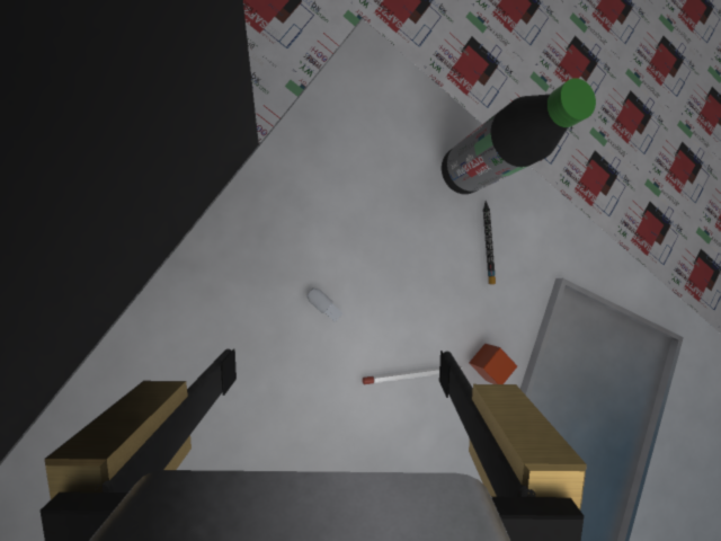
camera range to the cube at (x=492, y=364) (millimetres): 376
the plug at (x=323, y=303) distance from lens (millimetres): 354
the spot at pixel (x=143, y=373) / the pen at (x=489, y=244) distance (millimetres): 373
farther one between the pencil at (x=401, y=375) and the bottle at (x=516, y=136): pencil
